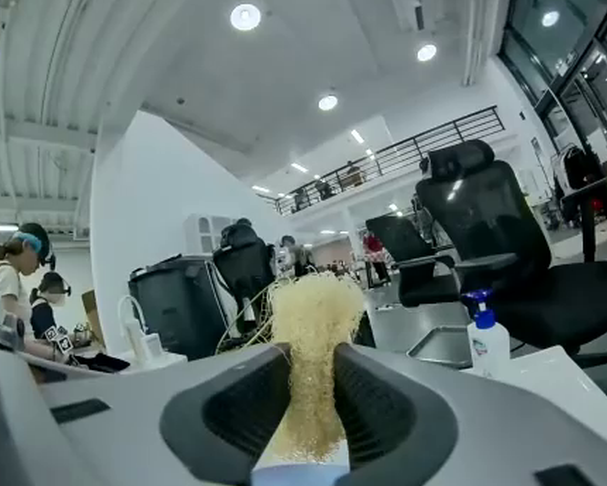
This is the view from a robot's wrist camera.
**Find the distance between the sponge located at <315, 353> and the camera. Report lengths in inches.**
Depth: 3.9in.

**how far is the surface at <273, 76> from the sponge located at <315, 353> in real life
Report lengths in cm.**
About 640.0cm, straight-line.

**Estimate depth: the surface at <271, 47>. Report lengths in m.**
Approximately 3.891m.

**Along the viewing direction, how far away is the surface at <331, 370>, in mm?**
Estimated at 98mm.

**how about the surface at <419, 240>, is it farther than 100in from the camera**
No

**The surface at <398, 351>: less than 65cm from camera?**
No

